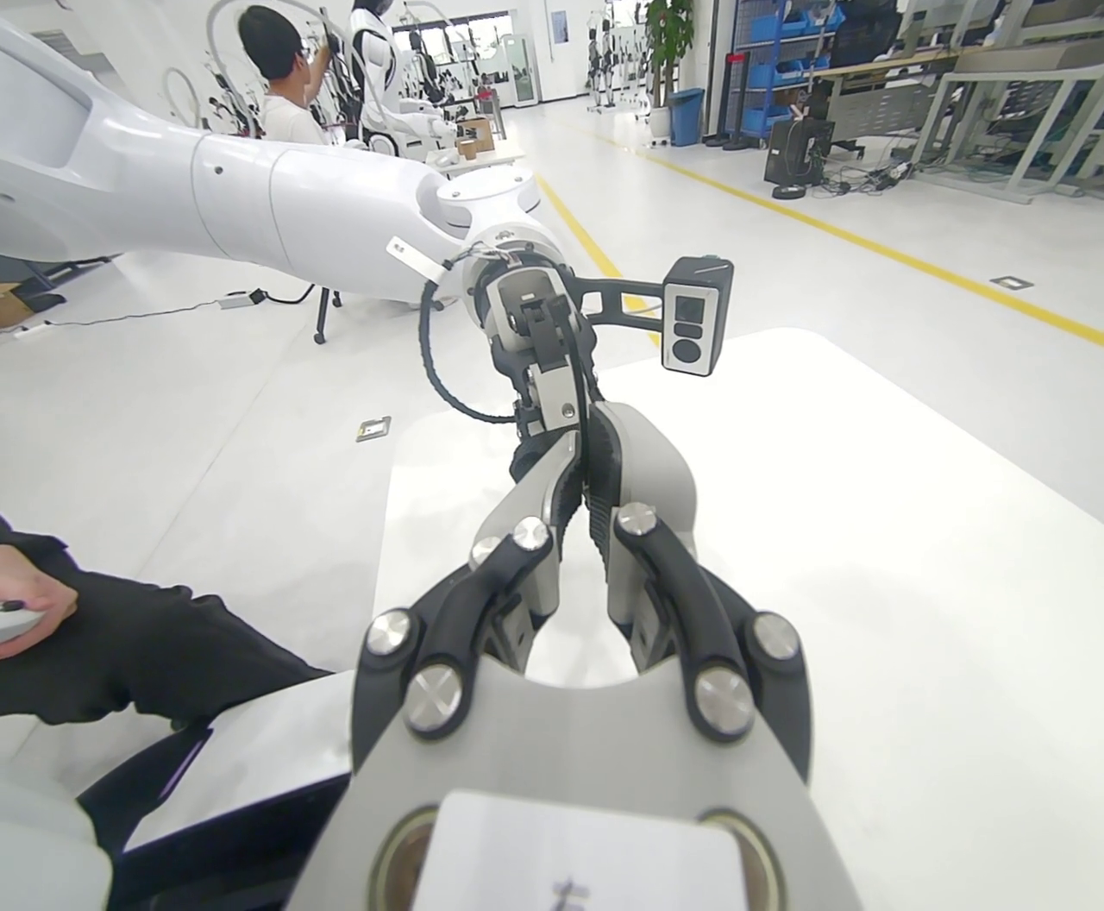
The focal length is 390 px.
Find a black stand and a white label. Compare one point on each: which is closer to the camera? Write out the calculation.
Black stand: at (323, 304), depth ≈ 228.1 cm
White label: at (496, 852), depth ≈ 4.4 cm
Compare the depths: 4.4 < 228.1
Closer: white label
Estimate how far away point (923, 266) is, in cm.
201.2
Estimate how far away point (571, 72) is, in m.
5.680
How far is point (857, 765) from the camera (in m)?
0.224
